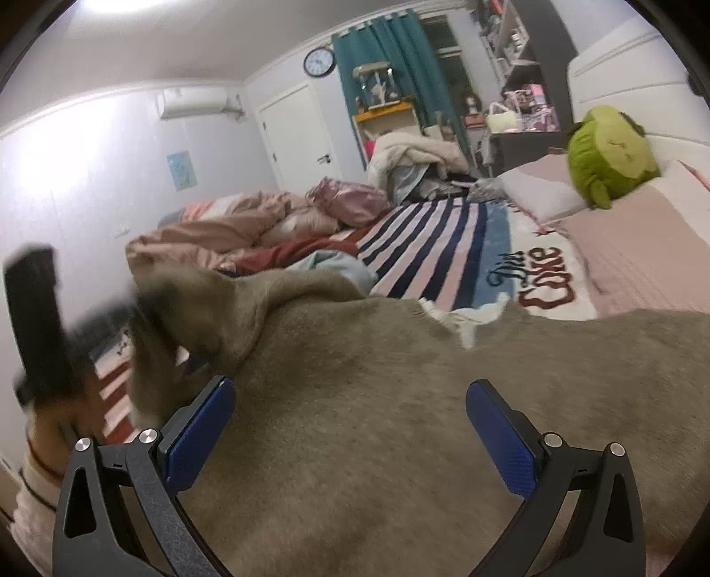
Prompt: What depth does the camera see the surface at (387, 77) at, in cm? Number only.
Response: 202.6

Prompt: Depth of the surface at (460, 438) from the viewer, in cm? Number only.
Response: 15.6

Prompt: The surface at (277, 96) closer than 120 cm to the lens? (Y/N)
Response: N.

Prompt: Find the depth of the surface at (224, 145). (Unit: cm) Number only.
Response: 263.1

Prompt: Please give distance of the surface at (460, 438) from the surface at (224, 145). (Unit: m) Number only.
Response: 3.530

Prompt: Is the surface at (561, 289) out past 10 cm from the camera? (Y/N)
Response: Y.

